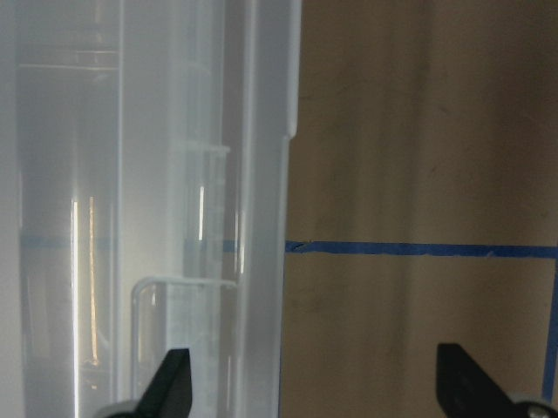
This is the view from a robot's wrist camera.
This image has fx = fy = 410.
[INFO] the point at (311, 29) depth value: 12.3 in
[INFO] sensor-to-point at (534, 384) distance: 13.7 in
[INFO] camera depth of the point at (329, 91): 12.5 in
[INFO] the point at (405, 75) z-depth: 12.5 in
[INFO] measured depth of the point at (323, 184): 12.8 in
